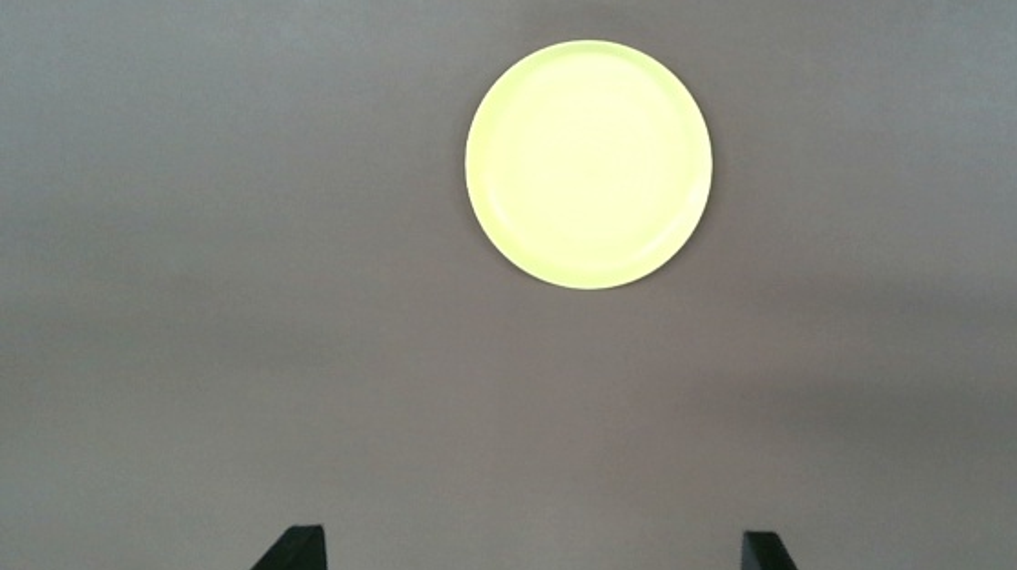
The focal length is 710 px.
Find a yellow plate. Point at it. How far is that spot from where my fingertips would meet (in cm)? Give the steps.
Where the fingertips would meet: pixel (541, 549), depth ≈ 16.4 cm
Yellow plate: pixel (589, 153), depth ≈ 54.3 cm
Forward = object depth - fingertip depth = 54.3 - 16.4 = 37.9 cm
Right of the fingertips ≈ 1.2 cm
Down from the fingertips ≈ -16.6 cm
Distance = sqrt(forward^2 + right^2 + down^2) = sqrt(37.9^2 + 1.2^2 + (-16.6)^2) = 41.4 cm
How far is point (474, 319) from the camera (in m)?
0.584
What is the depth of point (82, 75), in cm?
54.7
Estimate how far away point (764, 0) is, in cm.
51.2
